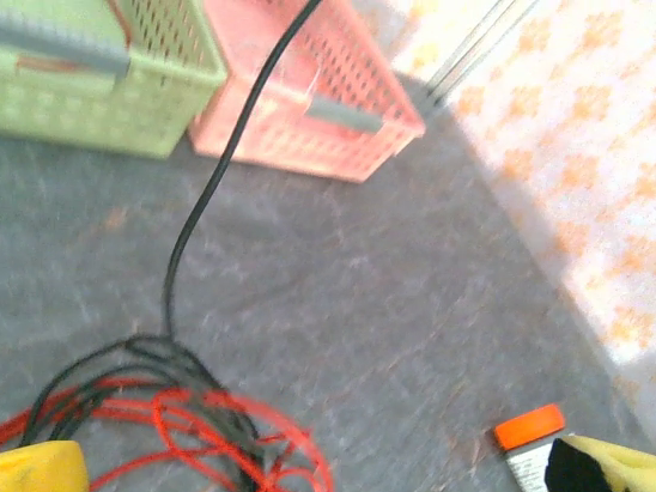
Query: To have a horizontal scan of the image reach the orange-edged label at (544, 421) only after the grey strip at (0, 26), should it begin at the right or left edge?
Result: left
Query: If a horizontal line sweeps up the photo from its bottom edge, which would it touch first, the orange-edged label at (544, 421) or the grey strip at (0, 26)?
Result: the orange-edged label
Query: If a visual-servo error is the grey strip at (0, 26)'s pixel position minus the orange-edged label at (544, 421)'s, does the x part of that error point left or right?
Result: left
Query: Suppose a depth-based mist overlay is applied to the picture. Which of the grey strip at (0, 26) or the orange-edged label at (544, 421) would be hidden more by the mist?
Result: the orange-edged label
